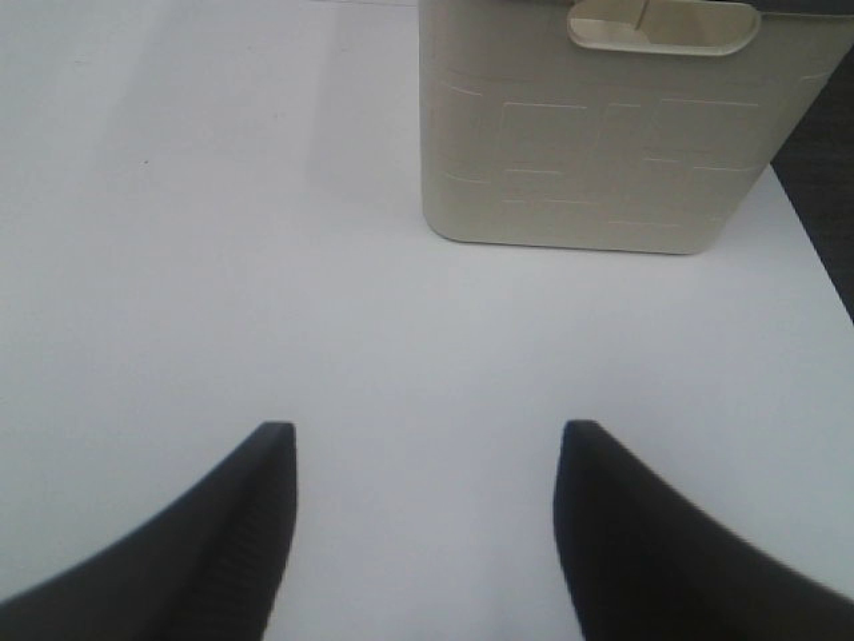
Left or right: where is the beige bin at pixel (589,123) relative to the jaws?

right

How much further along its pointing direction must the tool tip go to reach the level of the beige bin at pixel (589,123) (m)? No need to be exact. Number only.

0.27

